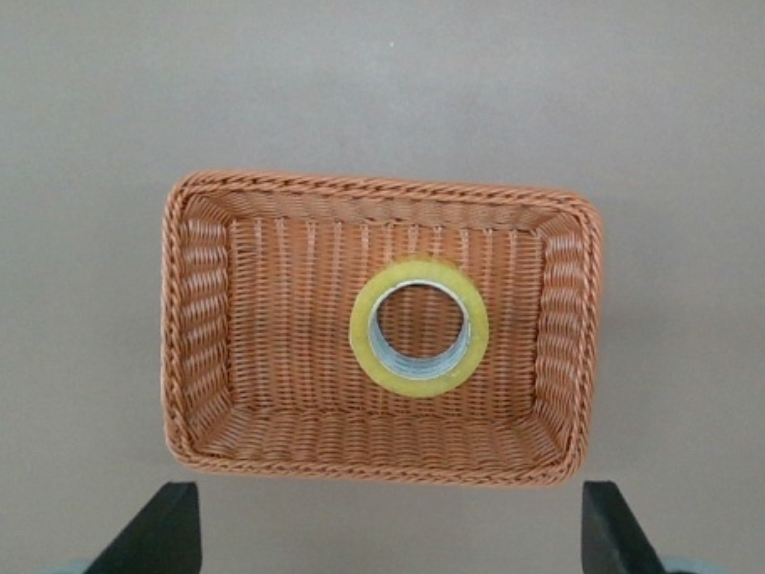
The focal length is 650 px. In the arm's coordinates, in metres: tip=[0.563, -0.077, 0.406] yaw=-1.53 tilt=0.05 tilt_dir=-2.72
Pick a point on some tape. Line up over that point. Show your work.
Tape: pixel (412, 377)
Spot straight below the gripper: (412, 270)
Offset right in the picture ≈ -0.002 m
Offset up in the picture ≈ -0.088 m
Picture right, in the arm's axes = (cos(yaw), sin(yaw)) = (cos(-1.53), sin(-1.53)) = (0.041, -0.999)
Picture up, in the arm's axes = (-sin(yaw), cos(yaw)) = (0.999, 0.041)
Move = offset right * picture right + offset up * picture up = -0.002 * (0.041, -0.999) + (-0.088) * (0.999, 0.041) = (-0.088, -0.002) m
Goal = tip + move = (0.563, -0.077) + (-0.088, -0.002) = (0.475, -0.079) m
Distance to move = sqrt((-0.088)^2 + (-0.002)^2) = 0.088 m
Lined up before the move (within 0.02 m)? 0.088 >= 0.02, so no
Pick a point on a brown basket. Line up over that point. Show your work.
Brown basket: pixel (270, 253)
Spot straight below the gripper: (412, 270)
Offset right in the picture ≈ -0.122 m
Offset up in the picture ≈ 0.009 m
Picture right, in the arm's axes = (cos(yaw), sin(yaw)) = (cos(-1.53), sin(-1.53)) = (0.041, -0.999)
Picture up, in the arm's axes = (-sin(yaw), cos(yaw)) = (0.999, 0.041)
Move = offset right * picture right + offset up * picture up = -0.122 * (0.041, -0.999) + 0.009 * (0.999, 0.041) = (0.004, 0.122) m
Goal = tip + move = (0.563, -0.077) + (0.004, 0.122) = (0.567, 0.045) m
Distance to move = sqrt(0.004^2 + 0.122^2) = 0.122 m
Lined up before the move (within 0.02 m)? 0.122 >= 0.02, so no
